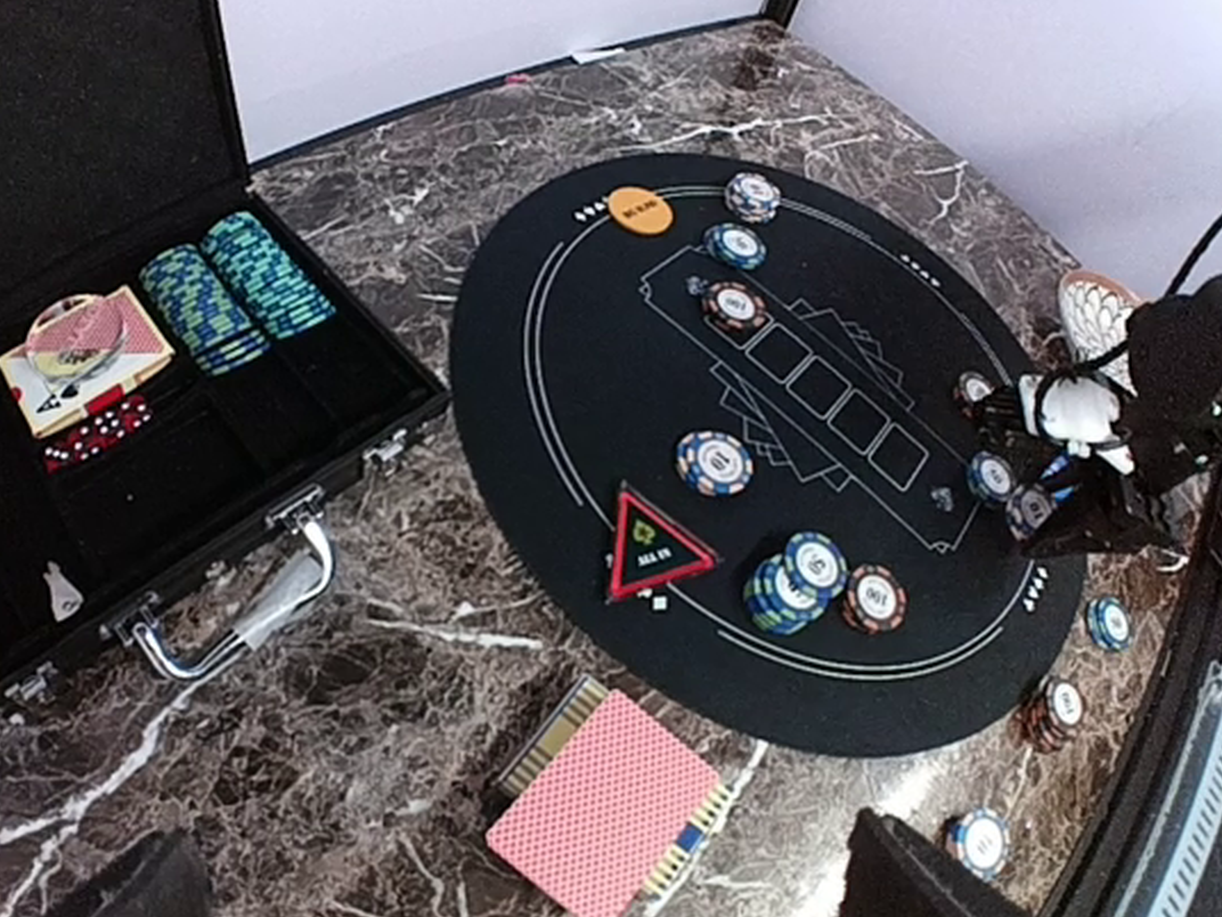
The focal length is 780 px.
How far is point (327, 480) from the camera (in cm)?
37.1
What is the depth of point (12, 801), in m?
0.289
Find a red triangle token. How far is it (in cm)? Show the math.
Location: (655, 553)
Edges: (613, 541), (711, 550)
Apparent size = √((711 - 613)² + (550 - 541)²) = 98 px
Physical size ≈ 5.4 cm
Depth = focal length × physical size / apparent size = 780 × 5.4 / 98 = 43.0 cm
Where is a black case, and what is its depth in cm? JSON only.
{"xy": [17, 117], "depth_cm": 33.4}
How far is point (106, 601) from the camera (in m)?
0.313
